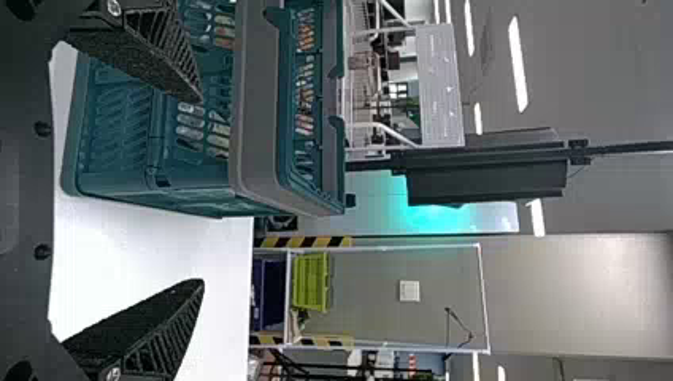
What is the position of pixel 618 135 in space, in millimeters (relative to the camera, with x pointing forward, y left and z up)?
(2451, -1986, 383)

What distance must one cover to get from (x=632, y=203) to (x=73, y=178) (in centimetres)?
297.2

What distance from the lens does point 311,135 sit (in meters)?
0.635

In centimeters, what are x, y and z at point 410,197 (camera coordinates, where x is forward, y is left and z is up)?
(167.6, -33.3, -4.2)

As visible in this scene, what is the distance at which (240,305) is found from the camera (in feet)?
2.373

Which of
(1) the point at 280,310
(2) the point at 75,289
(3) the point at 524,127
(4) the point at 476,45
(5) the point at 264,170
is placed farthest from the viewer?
(4) the point at 476,45

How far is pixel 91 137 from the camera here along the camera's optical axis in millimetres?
369

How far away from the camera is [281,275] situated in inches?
83.70

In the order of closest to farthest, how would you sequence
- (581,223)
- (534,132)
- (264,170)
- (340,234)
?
(264,170) < (534,132) < (340,234) < (581,223)

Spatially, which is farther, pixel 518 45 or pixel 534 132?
pixel 518 45

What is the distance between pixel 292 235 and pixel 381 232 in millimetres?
621

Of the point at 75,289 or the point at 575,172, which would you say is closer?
the point at 75,289

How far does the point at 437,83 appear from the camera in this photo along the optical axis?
5.540 ft

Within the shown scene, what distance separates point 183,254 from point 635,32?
3.038 m

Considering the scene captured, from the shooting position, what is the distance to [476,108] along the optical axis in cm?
629.7

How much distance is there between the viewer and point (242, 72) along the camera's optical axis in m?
0.334

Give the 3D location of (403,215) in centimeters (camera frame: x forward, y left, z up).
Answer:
(233.1, -42.0, -17.6)

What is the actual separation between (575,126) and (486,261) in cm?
174.8

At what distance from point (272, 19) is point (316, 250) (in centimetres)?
177.6

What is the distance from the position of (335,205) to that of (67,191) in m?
0.329

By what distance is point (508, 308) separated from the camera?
6.741 feet

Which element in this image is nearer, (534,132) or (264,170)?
(264,170)

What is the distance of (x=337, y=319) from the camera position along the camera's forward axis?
7.294 feet
